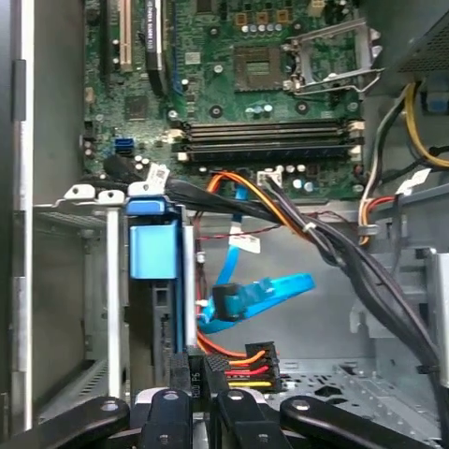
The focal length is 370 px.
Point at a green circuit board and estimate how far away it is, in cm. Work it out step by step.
Pixel: (205, 46)
Endpoints: (85, 101), (357, 101)
Span in the image = 357 - 85 = 272 px
True span: about 23.9 cm
Distance from the camera = focal length * true span / span in the image = 370 * 23.9 / 272 = 32.5 cm
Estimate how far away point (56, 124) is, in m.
0.260
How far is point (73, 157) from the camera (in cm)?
29.8
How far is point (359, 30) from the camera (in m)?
0.304
